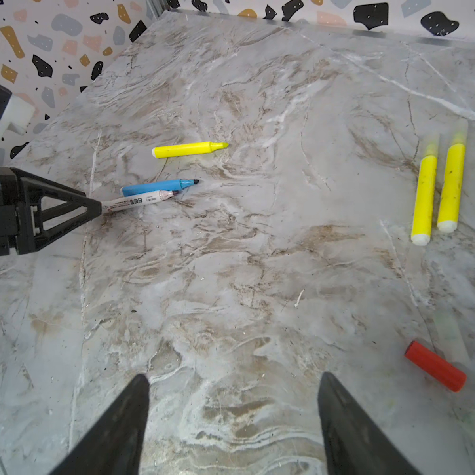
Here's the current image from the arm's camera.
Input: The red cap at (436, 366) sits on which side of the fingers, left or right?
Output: I'm going with right.
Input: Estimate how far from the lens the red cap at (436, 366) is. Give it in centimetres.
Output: About 20.8 centimetres.
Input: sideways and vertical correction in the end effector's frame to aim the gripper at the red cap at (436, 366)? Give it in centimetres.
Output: The gripper should go 16.0 centimetres to the right and 9.2 centimetres down.
